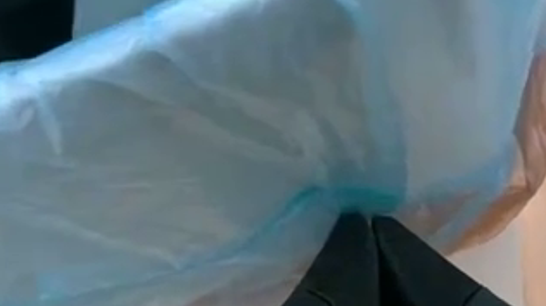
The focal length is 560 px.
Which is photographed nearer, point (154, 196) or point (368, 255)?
point (368, 255)

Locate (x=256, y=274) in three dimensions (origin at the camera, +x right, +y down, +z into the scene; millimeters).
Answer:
(-3, 27, 124)

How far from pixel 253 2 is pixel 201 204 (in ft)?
0.148

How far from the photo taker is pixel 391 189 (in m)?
0.119

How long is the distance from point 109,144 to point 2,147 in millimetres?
17

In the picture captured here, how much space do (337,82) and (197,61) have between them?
25mm

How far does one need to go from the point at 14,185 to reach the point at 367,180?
0.067 meters

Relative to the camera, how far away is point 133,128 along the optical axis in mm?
99

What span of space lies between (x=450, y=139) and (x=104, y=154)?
0.069 metres

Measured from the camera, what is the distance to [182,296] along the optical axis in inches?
5.05

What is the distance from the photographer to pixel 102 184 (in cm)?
10.7

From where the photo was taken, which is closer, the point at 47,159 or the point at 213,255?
the point at 47,159

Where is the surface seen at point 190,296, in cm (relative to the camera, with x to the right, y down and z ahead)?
(-1.8, 3.2, 12.8)

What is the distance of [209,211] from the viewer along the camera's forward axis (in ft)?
0.379

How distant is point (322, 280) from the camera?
7.5 centimetres

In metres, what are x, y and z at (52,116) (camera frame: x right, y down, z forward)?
(-0.036, -0.006, 0.094)

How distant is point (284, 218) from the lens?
12.0 cm

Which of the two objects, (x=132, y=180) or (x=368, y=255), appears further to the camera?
(x=132, y=180)

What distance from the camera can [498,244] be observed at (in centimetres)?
31.1

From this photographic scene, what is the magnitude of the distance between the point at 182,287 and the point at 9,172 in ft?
0.147

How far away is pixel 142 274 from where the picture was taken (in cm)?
12.5
